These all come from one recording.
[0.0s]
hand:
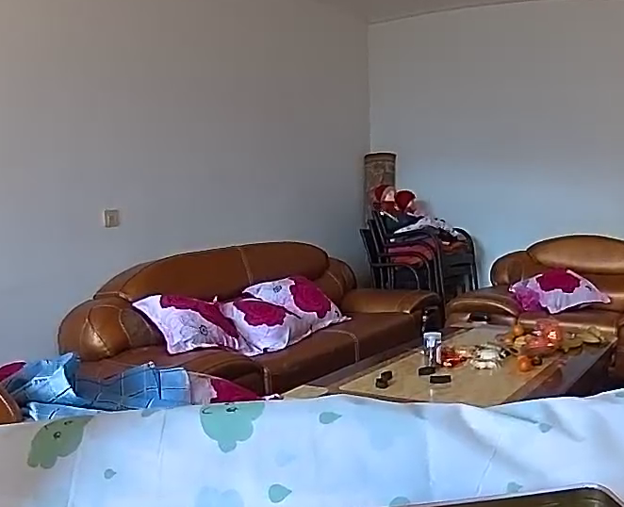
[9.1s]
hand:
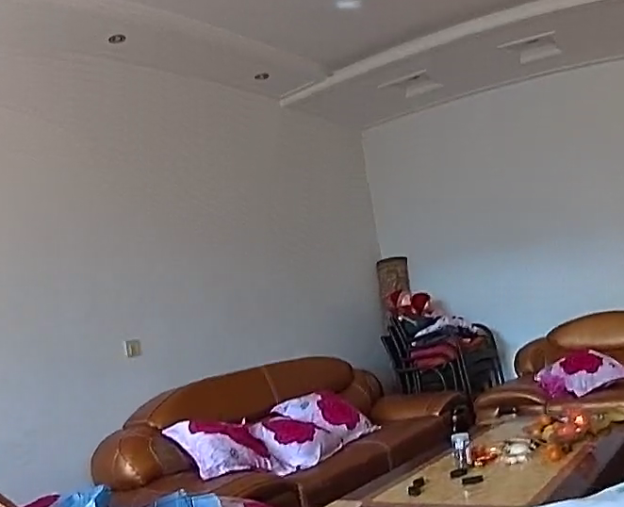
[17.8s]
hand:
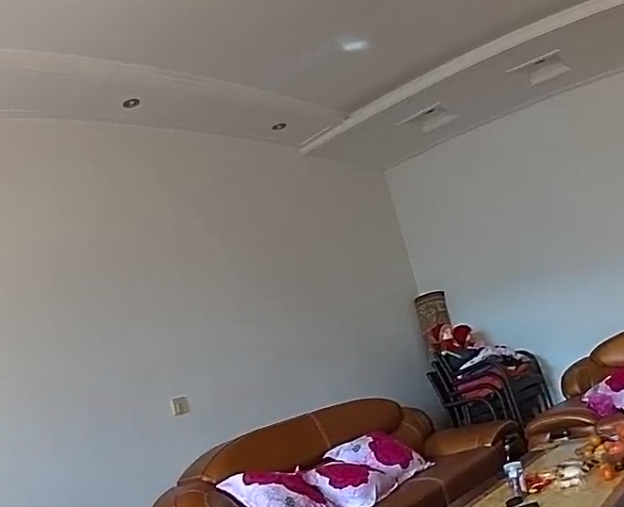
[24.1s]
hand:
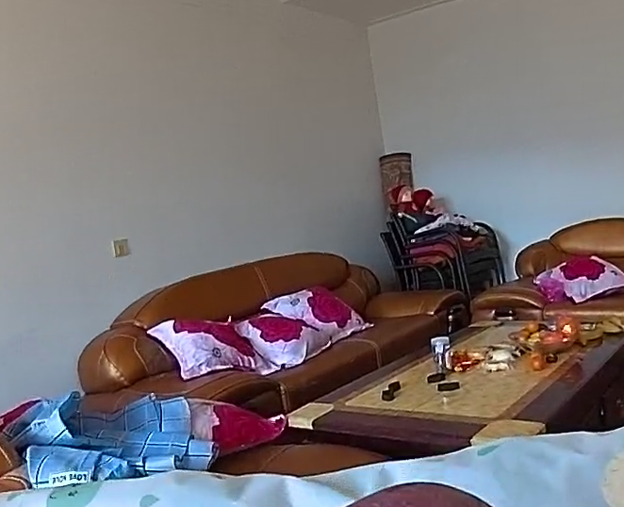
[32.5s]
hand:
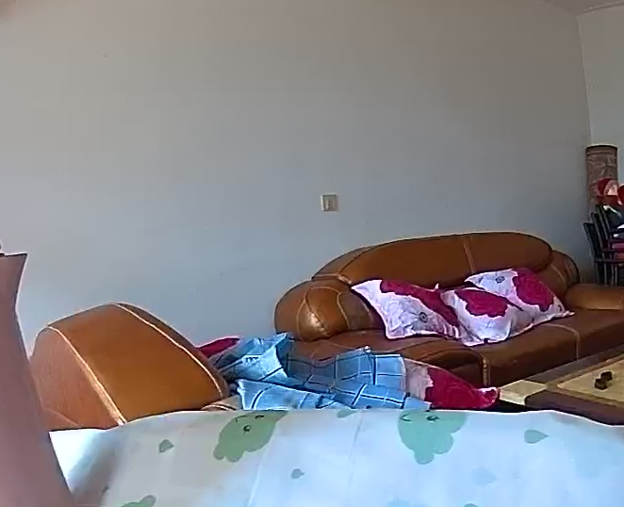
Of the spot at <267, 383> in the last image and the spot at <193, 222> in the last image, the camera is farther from the spot at <193, 222> in the last image.
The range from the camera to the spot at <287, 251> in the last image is 2.95 m.
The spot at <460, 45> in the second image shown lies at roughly 3.80 m from the camera.
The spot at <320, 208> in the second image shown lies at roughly 4.51 m from the camera.
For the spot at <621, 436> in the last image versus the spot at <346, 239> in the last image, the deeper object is the spot at <346, 239> in the last image.
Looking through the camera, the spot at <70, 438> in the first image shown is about 0.38 m away.
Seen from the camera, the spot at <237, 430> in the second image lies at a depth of 2.55 m.
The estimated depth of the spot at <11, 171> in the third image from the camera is 2.81 m.
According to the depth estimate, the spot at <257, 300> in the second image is 3.76 m from the camera.
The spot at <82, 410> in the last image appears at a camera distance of 1.35 m.
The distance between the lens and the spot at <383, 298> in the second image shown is 4.87 m.
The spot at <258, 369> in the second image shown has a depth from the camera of 3.31 m.
